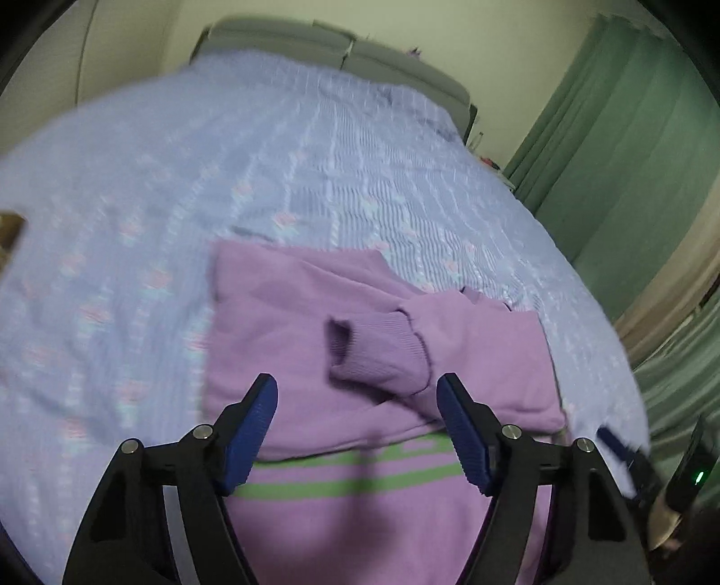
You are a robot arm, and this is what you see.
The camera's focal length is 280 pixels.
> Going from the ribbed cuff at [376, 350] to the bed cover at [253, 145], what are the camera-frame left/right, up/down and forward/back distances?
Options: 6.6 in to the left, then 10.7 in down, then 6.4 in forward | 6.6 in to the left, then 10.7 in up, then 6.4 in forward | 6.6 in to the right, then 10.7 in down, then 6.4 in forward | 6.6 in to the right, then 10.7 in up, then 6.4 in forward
6.6 in to the left, then 10.7 in up, then 6.4 in forward
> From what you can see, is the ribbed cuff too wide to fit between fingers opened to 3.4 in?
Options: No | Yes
No
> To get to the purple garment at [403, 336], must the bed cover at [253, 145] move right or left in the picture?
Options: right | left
right
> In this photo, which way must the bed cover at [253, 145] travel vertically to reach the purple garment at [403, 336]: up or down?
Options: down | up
down
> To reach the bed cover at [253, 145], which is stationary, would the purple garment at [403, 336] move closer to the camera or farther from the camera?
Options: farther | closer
farther
